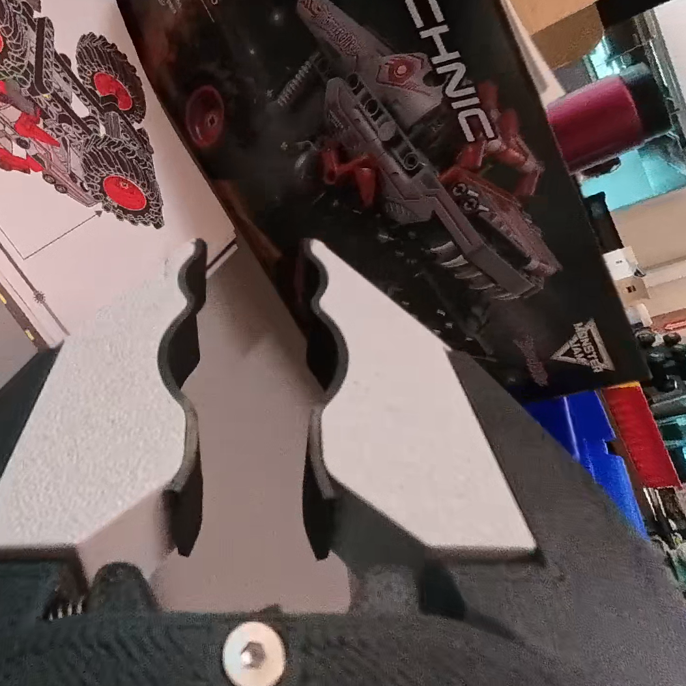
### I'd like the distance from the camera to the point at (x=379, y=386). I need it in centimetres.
About 8.9 centimetres.

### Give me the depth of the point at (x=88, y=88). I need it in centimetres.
Close to 18.2 centimetres.

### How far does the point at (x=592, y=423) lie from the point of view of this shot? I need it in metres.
Roughly 0.563 metres from the viewpoint.

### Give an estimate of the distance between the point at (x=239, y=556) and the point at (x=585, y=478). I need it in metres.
About 0.147 metres, straight-line.

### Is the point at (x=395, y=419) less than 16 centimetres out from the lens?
Yes.

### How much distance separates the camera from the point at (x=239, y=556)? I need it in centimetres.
The point at (x=239, y=556) sits about 19.5 centimetres away.

